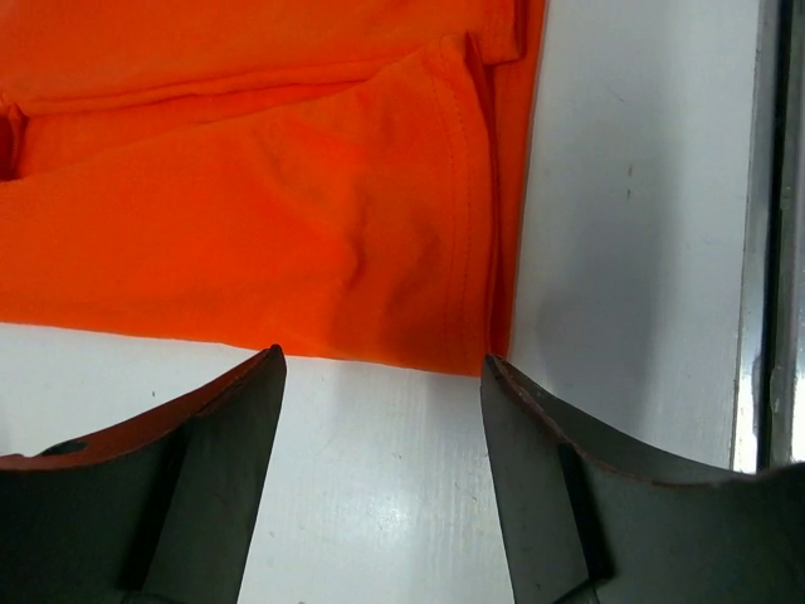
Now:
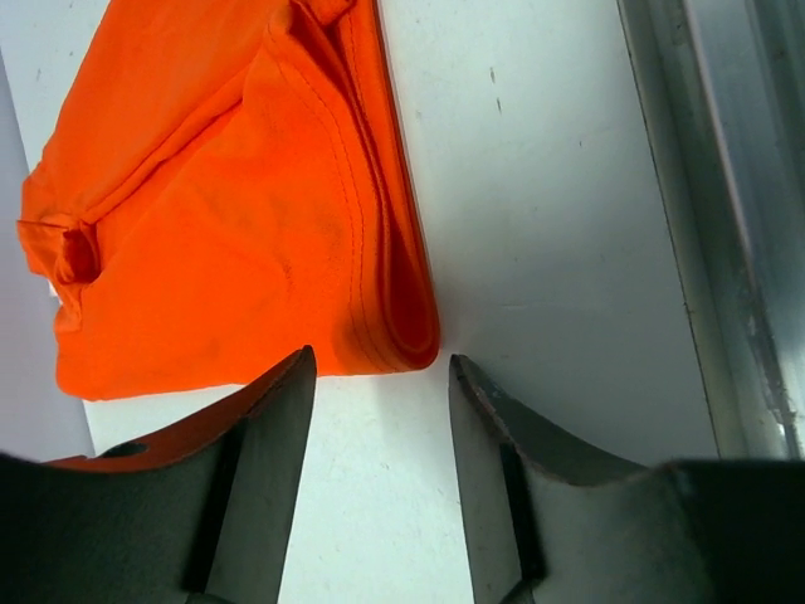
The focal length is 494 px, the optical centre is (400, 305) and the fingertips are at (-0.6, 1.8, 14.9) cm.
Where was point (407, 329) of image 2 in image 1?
[494, 344]
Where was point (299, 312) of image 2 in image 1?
[366, 299]
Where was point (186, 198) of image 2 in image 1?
[241, 146]
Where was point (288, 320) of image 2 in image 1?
[347, 302]
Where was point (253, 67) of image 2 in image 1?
[395, 67]
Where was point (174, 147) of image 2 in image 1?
[224, 88]
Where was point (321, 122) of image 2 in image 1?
[449, 142]
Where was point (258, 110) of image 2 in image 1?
[379, 104]
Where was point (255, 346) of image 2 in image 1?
[282, 316]
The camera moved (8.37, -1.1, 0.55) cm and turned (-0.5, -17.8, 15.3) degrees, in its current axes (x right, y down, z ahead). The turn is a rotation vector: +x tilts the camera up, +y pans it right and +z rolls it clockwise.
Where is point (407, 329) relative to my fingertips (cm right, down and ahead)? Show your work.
Same point in image 1: (494, 344)
Lens distortion: small
Corrected for the turn = (494, 344) rotated by (0.5, 17.8, -15.3) degrees = (675, 293)
Parallax in x = 675 - 407 = 268 px
Pixels from centre = 675 - 400 = 275 px
Depth = (focal length * move right - pixels from centre * move ahead) / parallax = (494 * 8.37 - 275 * 0.55) / 268 = (4134.78 - 151.25) / 268 = 3983.53 / 268 = 14.9 cm
Right of the camera = (x - centre x) * depth / focal length = (407 - 400) * 14.9 / 494 = 0.2 cm
Down from the camera = (y - centre y) * depth / focal length = (329 - 305) * 14.9 / 494 = 0.7 cm
Offset = (right, down, depth) - fingertips = (0.2, 0.7, 14.9) - (-0.6, 1.8, 14.9) = (0.8, -1.1, 0.0) cm
If I closed now, would that point be between the fingertips? maybe
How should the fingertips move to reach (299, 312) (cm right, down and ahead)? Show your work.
Same point in image 1: (366, 299)
Lens distortion: small
Corrected for the turn = (366, 299) rotated by (0.5, 17.8, -15.3) degrees = (519, 283)
Parallax in x = 519 - 299 = 220 px
Pixels from centre = 519 - 400 = 119 px
Depth = (focal length * move right - pixels from centre * move ahead) / parallax = (494 * 8.37 - 119 * 0.55) / 220 = (4134.78 - 65.45) / 220 = 4069.33 / 220 = 18.5 cm
Right of the camera = (x - centre x) * depth / focal length = (299 - 400) * 18.5 / 494 = -3.8 cm
Down from the camera = (y - centre y) * depth / focal length = (312 - 305) * 18.5 / 494 = 0.3 cm
Offset = (right, down, depth) - fingertips = (-3.8, 0.3, 18.5) - (-0.6, 1.8, 14.9) = (-3.2, -1.5, 3.6) cm
If I closed now, would that point be between the fingertips? no
